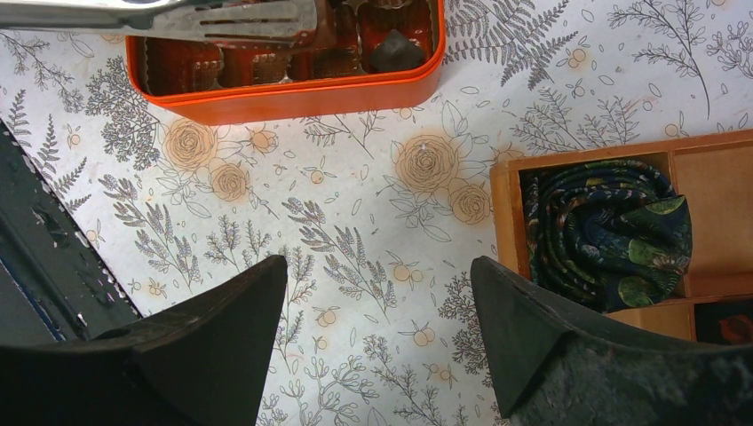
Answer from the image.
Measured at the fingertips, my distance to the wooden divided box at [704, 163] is 24.0 cm.
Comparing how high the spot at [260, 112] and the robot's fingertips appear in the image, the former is higher.
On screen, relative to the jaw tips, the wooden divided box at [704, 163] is higher.
